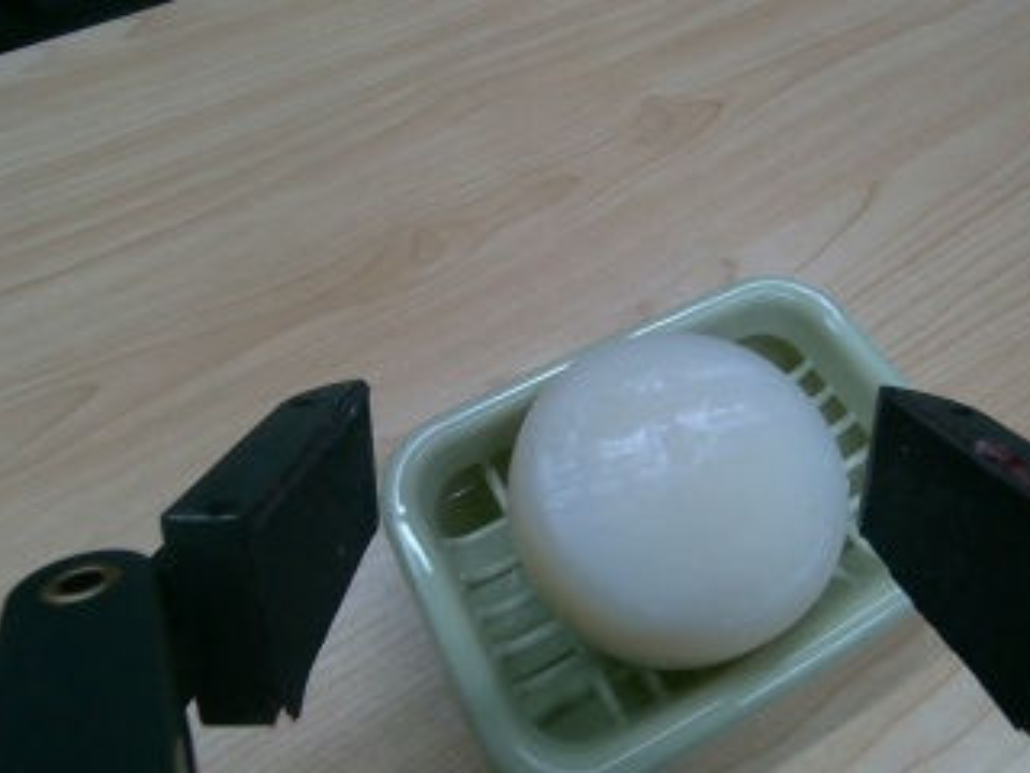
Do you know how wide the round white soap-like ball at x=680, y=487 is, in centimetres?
6.4 cm

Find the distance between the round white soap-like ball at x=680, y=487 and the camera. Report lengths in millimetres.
129 mm

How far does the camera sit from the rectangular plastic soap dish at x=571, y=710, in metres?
0.140 m

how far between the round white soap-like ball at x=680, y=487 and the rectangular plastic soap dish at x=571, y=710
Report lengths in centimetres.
5.1 cm

